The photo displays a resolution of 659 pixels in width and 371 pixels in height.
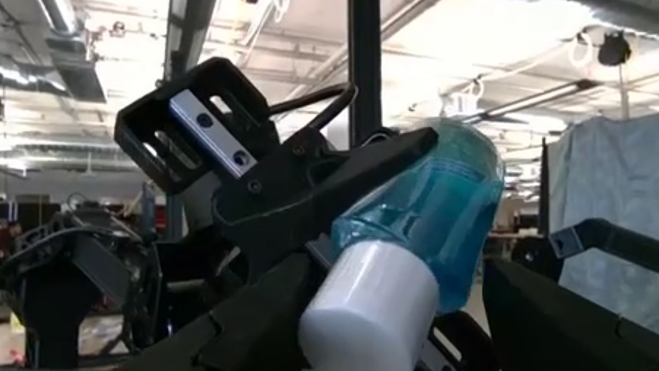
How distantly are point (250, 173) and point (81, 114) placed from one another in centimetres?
542.3

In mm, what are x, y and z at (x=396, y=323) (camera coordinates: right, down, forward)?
(12, 25, 86)

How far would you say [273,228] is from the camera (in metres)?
0.16

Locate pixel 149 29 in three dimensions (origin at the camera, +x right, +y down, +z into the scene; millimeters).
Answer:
(-1469, -1274, 4005)

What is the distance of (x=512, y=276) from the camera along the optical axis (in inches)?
3.53

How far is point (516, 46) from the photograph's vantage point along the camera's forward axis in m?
3.98

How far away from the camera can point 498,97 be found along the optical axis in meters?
4.79

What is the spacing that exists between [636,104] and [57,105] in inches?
218.01

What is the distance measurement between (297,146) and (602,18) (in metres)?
3.52

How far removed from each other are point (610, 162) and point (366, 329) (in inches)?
97.91

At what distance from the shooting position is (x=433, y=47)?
4.06 meters

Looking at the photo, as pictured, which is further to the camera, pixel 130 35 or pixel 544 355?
pixel 130 35

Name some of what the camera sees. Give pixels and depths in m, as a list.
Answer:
- bottle (405,279): 0.092 m

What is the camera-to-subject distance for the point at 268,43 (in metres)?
4.15

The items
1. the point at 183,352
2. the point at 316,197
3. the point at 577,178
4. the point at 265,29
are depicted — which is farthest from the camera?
the point at 265,29

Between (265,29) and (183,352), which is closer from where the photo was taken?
(183,352)

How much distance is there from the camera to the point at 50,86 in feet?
15.55

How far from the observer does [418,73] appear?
4497 millimetres
